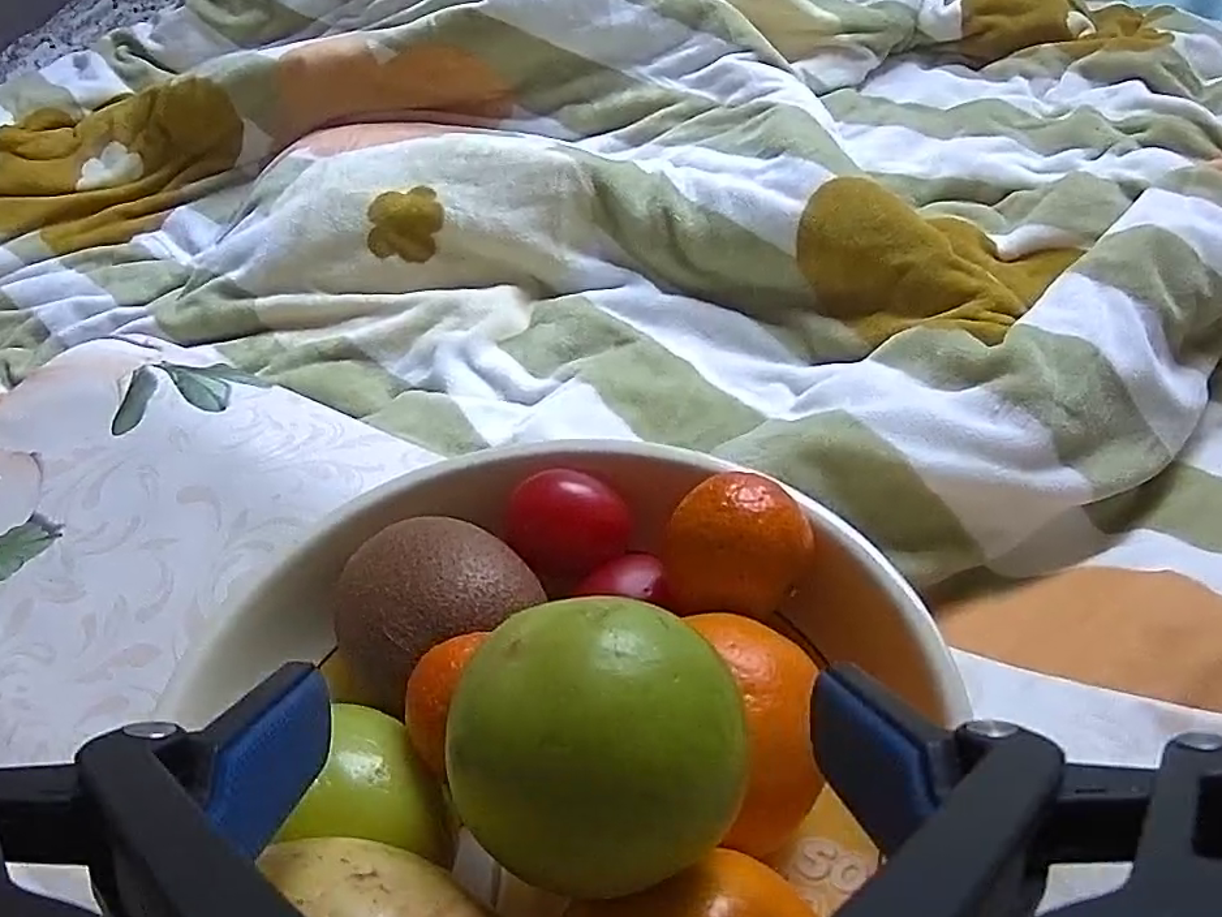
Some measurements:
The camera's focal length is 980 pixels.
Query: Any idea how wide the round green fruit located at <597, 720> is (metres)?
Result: About 0.045 metres
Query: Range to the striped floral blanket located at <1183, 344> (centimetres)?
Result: About 49.4 centimetres
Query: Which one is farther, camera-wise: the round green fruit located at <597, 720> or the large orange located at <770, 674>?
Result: The large orange
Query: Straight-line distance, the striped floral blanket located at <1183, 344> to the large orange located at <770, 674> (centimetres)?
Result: About 45.9 centimetres
